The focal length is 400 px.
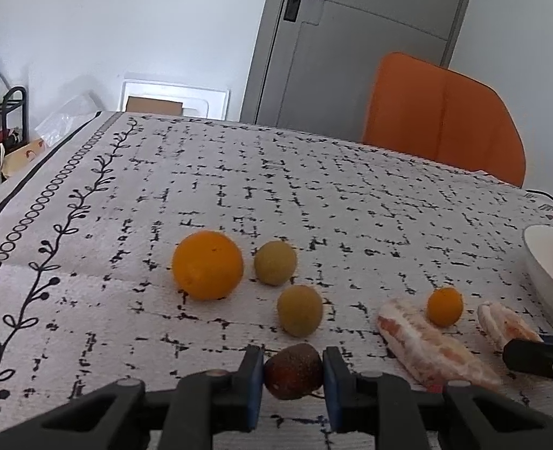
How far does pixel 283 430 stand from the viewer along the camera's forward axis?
0.507 ft

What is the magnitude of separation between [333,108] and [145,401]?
69.65 inches

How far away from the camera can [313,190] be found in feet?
1.23

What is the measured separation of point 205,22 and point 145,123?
1.26 m

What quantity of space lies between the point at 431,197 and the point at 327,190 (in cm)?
14.4

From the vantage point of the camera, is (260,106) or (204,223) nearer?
(204,223)

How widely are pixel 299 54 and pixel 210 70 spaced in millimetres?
382

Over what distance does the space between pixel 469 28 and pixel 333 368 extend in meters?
1.90

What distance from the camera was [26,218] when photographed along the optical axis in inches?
9.63

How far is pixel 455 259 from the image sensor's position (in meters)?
0.32

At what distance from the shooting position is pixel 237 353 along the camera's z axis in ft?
0.62

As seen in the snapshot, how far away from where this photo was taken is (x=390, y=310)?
0.734 ft

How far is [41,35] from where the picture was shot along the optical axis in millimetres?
1388

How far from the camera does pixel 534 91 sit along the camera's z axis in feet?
3.74

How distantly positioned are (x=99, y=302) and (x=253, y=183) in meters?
0.20

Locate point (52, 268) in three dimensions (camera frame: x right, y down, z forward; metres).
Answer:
(-0.131, 0.023, 0.207)

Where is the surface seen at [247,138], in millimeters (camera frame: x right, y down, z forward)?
(-36, -104, 479)

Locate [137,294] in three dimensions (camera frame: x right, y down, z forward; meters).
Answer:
(-0.076, 0.037, 0.207)

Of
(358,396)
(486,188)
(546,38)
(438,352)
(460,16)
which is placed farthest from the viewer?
(460,16)

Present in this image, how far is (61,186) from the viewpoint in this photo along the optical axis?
0.29 m

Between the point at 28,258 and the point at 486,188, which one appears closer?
the point at 28,258

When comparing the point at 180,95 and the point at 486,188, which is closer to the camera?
the point at 486,188

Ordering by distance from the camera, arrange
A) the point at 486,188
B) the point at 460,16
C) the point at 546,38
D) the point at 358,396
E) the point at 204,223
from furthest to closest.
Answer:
the point at 460,16
the point at 546,38
the point at 486,188
the point at 204,223
the point at 358,396
